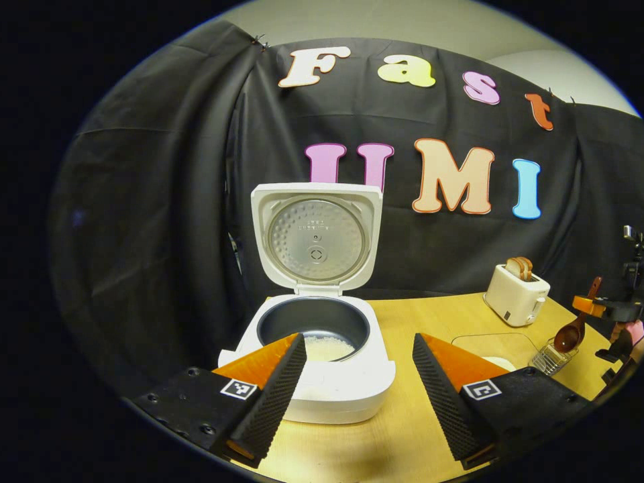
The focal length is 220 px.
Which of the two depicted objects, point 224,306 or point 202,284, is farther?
point 224,306

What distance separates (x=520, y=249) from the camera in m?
0.593

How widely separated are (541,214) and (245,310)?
1.318 metres

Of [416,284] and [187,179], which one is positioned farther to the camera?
[416,284]

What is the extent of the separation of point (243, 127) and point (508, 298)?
1.093m

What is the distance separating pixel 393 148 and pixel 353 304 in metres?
0.577

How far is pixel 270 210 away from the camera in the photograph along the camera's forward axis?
1.252 feet

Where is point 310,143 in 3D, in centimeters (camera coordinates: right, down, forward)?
(-5.4, -40.3, 70.6)

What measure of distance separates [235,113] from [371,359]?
90.6cm

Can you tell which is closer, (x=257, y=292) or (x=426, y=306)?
(x=426, y=306)

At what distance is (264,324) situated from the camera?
13.98 inches

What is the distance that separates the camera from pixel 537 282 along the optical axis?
375 mm

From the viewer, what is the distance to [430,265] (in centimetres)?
74.2

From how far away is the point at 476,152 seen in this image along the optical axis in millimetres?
554

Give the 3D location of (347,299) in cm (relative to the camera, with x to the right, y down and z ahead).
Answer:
(5.3, 14.3, 44.5)

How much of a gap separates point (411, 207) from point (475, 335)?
524 millimetres

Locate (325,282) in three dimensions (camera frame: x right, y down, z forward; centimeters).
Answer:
(0.5, 9.8, 45.2)

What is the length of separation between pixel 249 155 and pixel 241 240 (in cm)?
34.7

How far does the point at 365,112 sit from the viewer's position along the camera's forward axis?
61.7 centimetres

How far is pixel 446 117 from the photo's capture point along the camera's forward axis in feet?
1.788

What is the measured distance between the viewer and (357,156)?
680 millimetres
